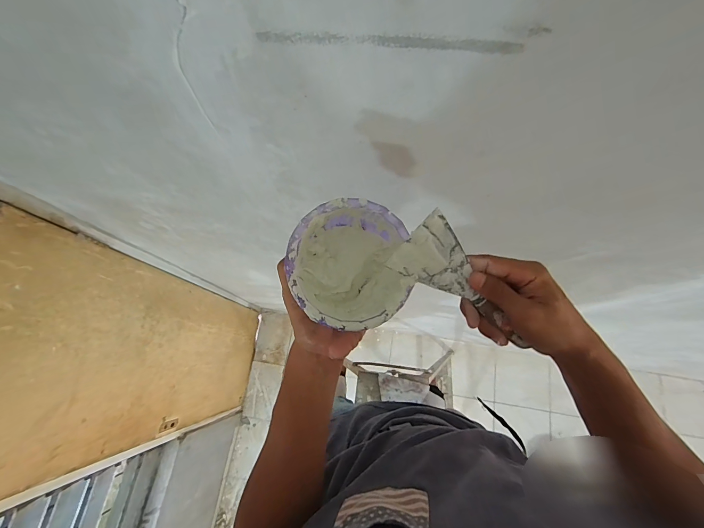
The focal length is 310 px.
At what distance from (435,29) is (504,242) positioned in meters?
0.461

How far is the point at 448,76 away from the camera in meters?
0.271

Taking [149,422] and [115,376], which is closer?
[115,376]

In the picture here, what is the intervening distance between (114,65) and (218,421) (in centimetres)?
206.7

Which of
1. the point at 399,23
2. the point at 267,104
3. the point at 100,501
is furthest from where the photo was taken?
the point at 100,501

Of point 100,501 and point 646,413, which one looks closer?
point 646,413

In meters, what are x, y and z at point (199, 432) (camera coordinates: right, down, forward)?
(-0.856, 0.952, 1.736)

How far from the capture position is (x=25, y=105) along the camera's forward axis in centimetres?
41.4

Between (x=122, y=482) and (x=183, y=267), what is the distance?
935 millimetres

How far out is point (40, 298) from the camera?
81.6 centimetres

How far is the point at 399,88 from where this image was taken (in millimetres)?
291

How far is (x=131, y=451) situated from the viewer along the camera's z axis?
1.299 m

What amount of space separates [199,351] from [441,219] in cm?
173.5

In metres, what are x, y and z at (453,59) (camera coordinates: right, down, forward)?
(0.084, -0.168, 0.254)

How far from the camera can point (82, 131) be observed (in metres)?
0.454

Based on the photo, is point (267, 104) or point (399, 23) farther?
point (267, 104)

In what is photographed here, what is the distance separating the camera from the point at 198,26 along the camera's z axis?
262 millimetres

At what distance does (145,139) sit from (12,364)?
2.556ft

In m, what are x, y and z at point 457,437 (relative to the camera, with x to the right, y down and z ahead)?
(0.130, 0.213, 0.378)

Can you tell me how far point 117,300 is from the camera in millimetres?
1077

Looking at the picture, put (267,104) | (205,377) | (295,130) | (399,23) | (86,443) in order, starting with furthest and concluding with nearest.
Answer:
(205,377) > (86,443) > (295,130) > (267,104) > (399,23)

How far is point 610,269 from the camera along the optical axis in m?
0.605

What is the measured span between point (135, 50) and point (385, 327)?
235.7 cm
